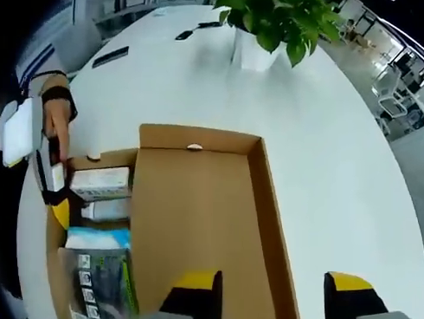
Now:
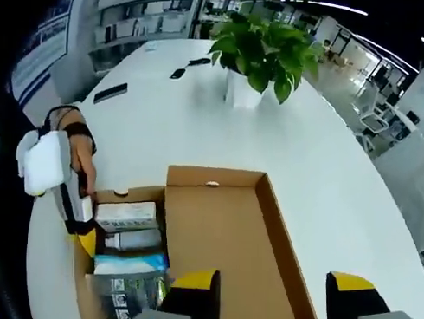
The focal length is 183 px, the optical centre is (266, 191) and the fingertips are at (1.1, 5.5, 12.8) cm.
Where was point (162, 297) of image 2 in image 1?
[126, 279]
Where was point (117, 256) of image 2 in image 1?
[90, 228]
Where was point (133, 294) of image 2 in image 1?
[97, 272]
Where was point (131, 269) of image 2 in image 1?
[99, 244]
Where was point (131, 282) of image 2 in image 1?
[96, 259]
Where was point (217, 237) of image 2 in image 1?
[192, 213]
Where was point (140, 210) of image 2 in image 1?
[112, 176]
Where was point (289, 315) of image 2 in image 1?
[271, 313]
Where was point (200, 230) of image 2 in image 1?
[172, 202]
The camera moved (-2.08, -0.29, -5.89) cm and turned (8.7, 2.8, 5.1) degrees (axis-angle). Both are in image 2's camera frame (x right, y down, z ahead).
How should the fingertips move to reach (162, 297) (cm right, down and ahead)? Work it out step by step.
Same point in image 1: (126, 279)
Lens distortion: too large to triangulate
Depth by eye ≈ 17.1 cm
Right of the camera ≈ -13.0 cm
Down from the camera ≈ 13.2 cm
From the fingertips = (right, down, depth) − fingertips = (-13.0, 13.2, 17.1) − (1.1, 5.5, 12.8) = (-14.1, 7.7, 4.3) cm
Between the fingers? no
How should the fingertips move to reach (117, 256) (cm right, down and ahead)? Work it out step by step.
Same point in image 1: (90, 228)
Lens distortion: too large to triangulate
Depth by eye ≈ 18.7 cm
Right of the camera ≈ -22.0 cm
Down from the camera ≈ 9.5 cm
From the fingertips = (right, down, depth) − fingertips = (-22.0, 9.5, 18.7) − (1.1, 5.5, 12.8) = (-23.1, 4.0, 5.9) cm
Between the fingers? no
